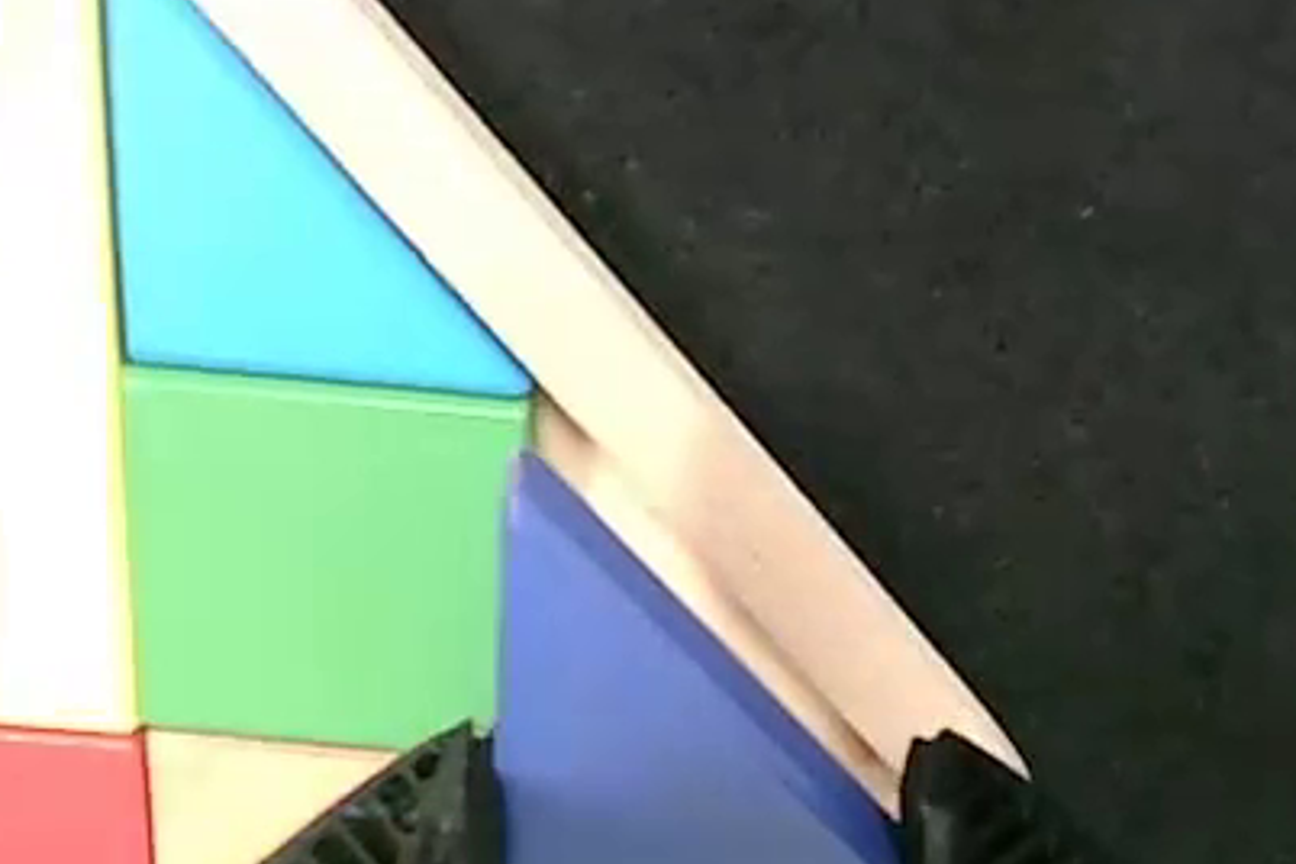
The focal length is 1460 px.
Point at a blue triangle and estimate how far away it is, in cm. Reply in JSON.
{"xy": [262, 259], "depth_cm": 13.0}
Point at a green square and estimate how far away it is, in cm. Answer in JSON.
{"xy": [311, 517], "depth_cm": 13.9}
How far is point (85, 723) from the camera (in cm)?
14.9
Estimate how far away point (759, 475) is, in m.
0.14
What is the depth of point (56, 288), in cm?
13.2
